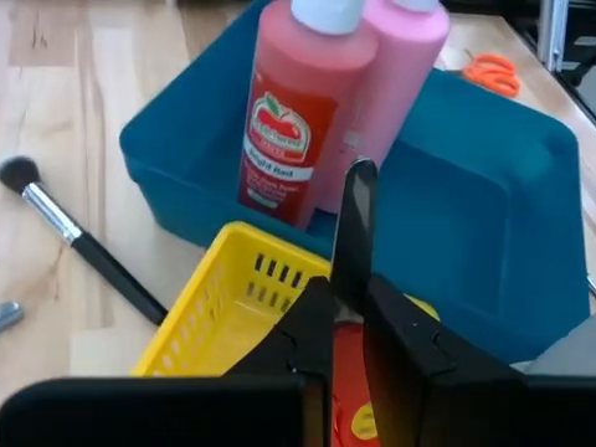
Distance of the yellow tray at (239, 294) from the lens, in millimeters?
225 millimeters.
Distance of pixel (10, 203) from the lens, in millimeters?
245 millimeters.
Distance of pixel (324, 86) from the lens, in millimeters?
159 millimeters.
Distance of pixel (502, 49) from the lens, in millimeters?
472 millimeters.
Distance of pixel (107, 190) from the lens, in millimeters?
262 millimeters.
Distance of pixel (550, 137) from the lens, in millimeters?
294 millimeters.
